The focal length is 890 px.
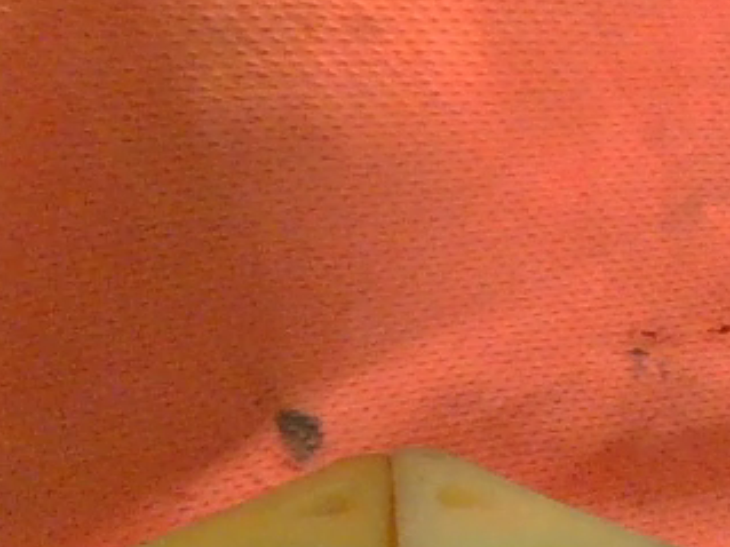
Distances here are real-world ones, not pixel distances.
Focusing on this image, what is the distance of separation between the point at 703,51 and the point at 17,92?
0.264ft

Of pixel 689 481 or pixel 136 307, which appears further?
pixel 689 481

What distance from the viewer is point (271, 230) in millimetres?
103

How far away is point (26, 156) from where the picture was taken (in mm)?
93

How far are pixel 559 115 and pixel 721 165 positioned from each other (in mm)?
25

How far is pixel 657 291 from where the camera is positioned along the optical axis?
11.9cm

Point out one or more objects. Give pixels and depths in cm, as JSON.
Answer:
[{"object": "cloth", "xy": [506, 33], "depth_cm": 10.0}]

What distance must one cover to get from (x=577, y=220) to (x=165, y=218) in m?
0.051

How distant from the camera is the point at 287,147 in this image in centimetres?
9.9

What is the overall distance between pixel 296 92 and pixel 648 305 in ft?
0.185

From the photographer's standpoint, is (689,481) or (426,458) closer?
(426,458)

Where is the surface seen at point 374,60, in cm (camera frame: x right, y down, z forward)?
(0.1, -2.4, 9.7)

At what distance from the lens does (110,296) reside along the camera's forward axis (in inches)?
4.02

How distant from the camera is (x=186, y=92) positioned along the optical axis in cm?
9.4

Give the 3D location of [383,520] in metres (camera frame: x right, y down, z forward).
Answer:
(0.002, 0.021, 0.078)

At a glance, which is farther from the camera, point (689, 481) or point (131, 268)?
point (689, 481)

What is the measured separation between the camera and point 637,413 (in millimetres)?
123

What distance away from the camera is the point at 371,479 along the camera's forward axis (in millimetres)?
86
